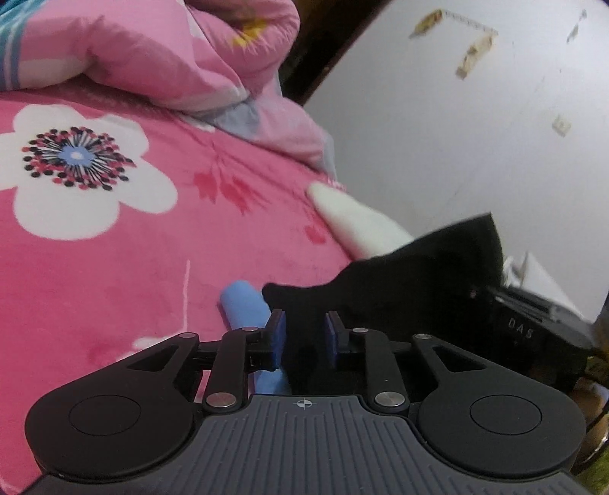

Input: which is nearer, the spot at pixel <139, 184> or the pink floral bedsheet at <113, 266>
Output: the pink floral bedsheet at <113, 266>
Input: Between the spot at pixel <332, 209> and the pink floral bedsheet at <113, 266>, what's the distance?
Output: around 385 mm
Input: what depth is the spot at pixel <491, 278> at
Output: around 194 mm
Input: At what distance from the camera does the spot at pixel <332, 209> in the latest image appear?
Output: around 496 mm
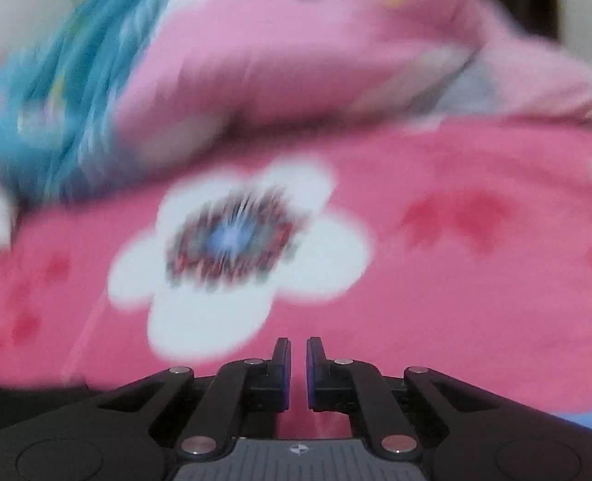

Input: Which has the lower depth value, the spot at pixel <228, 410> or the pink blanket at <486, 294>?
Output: the spot at pixel <228, 410>
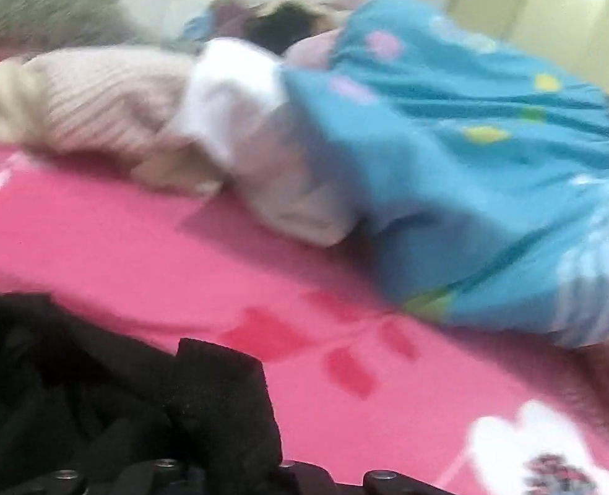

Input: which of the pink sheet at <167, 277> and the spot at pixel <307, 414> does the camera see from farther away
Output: the pink sheet at <167, 277>
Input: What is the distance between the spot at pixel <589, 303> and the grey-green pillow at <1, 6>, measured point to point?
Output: around 905 mm
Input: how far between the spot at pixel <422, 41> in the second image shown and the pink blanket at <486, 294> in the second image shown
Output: around 372 mm
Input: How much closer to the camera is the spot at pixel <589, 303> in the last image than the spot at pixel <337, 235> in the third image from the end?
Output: 99 mm
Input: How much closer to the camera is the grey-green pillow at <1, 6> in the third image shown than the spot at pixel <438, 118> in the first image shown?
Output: 664 mm
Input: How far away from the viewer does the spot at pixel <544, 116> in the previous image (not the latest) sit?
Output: around 373 mm
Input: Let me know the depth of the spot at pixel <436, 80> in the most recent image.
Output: around 679 mm
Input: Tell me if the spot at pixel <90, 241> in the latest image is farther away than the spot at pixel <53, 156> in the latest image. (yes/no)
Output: no
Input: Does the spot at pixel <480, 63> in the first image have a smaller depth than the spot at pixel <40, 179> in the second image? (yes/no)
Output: no
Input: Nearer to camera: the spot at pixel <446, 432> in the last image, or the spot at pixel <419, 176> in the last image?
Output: the spot at pixel <446, 432> in the last image
